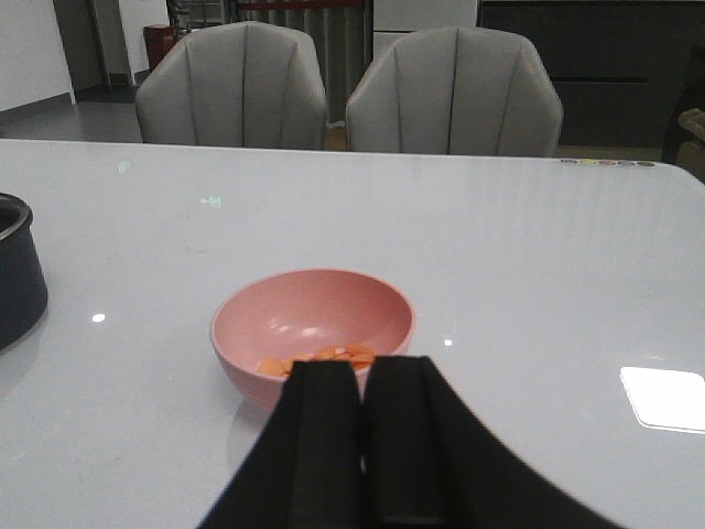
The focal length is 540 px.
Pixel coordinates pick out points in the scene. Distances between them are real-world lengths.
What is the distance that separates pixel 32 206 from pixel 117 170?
0.502 feet

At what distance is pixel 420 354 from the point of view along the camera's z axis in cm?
41.6

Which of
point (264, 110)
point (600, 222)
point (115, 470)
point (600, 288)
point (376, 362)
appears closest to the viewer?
point (376, 362)

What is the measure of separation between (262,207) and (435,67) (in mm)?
750

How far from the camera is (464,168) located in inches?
32.57

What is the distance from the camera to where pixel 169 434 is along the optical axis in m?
0.35

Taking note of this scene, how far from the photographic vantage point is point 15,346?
433 millimetres

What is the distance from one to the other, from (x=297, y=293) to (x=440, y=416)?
34.0cm

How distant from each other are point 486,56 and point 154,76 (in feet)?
2.56

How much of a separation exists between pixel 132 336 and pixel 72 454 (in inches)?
4.81

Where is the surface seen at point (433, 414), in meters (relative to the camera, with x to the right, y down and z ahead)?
(0.014, 0.029, 0.097)

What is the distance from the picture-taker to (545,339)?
0.43m

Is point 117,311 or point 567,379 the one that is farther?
point 117,311

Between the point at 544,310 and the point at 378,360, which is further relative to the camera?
the point at 544,310

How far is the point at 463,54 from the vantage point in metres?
1.26

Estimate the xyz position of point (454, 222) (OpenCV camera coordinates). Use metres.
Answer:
(0.117, -0.037, 0.644)

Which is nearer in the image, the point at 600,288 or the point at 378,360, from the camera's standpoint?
the point at 378,360

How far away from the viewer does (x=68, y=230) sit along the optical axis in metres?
0.64

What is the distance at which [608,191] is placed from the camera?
2.385 ft

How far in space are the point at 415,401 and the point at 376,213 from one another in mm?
574

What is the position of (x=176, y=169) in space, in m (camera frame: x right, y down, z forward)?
(-0.278, -0.129, 0.835)

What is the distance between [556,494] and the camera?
0.07 meters

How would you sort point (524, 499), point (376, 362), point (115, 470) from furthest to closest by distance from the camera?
1. point (115, 470)
2. point (376, 362)
3. point (524, 499)
